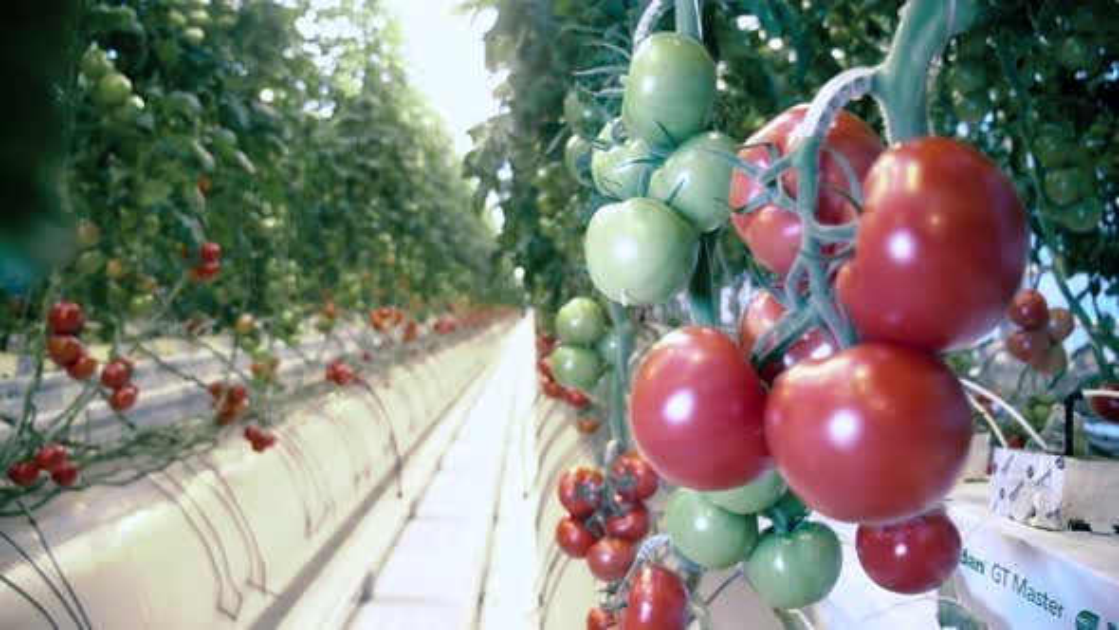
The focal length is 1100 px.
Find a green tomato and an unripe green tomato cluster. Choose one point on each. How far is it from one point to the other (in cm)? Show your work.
Green tomato: pixel (668, 90), depth ≈ 52.4 cm
Unripe green tomato cluster: pixel (649, 190), depth ≈ 55.0 cm
Offset in the image plane ≈ 4.5 cm
Depth offset = 55.0 - 52.4 = 2.6 cm
Total distance = √(offset in the image plane² + depth offset²) = √(4.5² + 2.6²) = 5.2 cm
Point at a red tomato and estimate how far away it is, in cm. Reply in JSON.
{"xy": [934, 247], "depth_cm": 37.0}
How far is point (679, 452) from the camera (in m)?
0.43
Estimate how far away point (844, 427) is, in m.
0.38
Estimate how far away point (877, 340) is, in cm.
39.3
